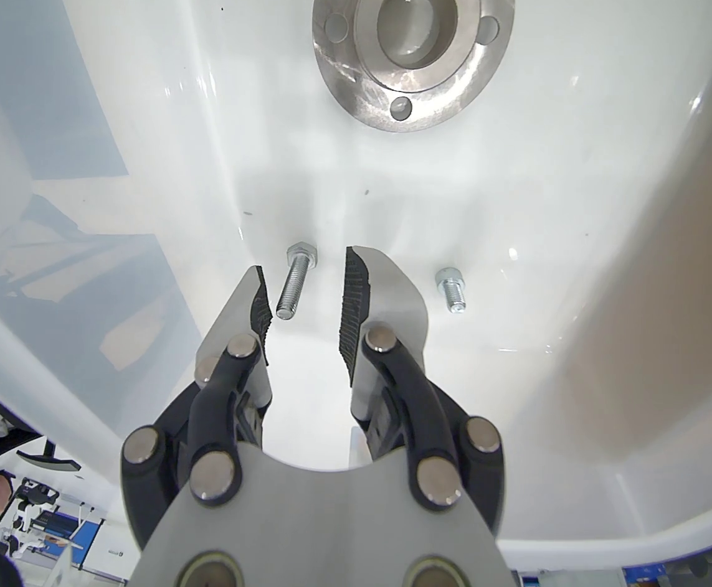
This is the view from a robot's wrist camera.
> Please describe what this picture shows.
A two-fingered gripper is positioned above a glossy white container holding a round metal flange and two metal bolts.
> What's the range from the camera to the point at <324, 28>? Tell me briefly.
I'd say 77 mm.
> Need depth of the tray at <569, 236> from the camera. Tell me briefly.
I'd say 129 mm.
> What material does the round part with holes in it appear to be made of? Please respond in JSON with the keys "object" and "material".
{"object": "round part with holes", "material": "metal"}
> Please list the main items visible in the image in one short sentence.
The main items in view are a gripper, a metal flange, two bolts and a white container.
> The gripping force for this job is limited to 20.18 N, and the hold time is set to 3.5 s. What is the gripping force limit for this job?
20.18 N
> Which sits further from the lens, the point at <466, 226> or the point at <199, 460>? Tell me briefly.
It's the point at <466, 226>.
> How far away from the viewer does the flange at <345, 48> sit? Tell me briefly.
Somewhere near 78 mm.
